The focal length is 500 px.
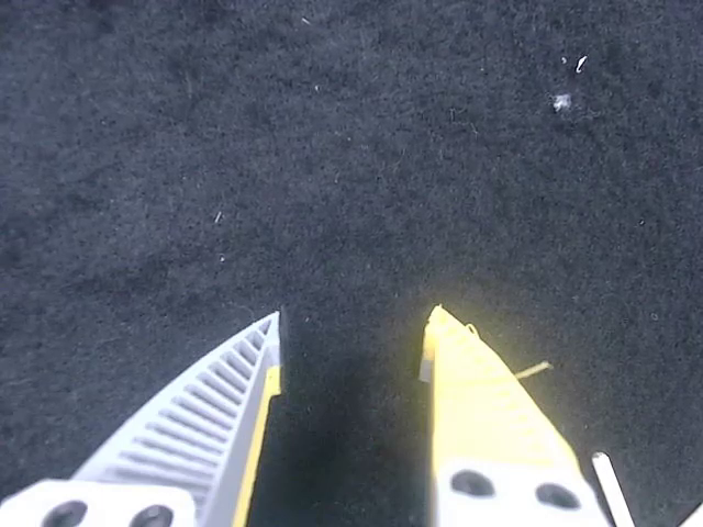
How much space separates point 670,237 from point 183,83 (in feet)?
0.591

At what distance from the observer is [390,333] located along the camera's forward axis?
153 mm

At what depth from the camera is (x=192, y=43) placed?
0.451 feet

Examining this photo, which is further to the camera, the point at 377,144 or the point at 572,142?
the point at 572,142

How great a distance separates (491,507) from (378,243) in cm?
9.0

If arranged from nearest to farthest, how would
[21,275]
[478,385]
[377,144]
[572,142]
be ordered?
[478,385]
[21,275]
[377,144]
[572,142]

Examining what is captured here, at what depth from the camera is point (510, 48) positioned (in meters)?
0.170

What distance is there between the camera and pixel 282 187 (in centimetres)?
14.4

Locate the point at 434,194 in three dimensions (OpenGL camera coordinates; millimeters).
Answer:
(30, 20, -159)

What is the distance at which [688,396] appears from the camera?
7.38 inches

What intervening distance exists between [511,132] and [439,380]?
10.1 centimetres

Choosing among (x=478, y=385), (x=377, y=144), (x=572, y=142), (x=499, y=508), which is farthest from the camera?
(x=572, y=142)

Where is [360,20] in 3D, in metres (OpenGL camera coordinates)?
(0.007, 0.072, -0.154)

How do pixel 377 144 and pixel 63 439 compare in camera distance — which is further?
pixel 377 144

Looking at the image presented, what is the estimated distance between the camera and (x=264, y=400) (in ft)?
0.358

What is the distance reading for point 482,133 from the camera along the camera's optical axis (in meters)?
0.166

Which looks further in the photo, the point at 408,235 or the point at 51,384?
the point at 408,235

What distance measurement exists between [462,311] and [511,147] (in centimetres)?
5.8

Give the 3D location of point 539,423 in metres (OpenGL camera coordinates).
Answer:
(0.037, -0.031, -0.093)

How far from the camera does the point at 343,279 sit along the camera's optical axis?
148 millimetres

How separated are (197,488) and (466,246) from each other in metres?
0.112

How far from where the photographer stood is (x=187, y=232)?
135mm

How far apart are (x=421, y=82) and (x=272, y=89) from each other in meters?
0.048
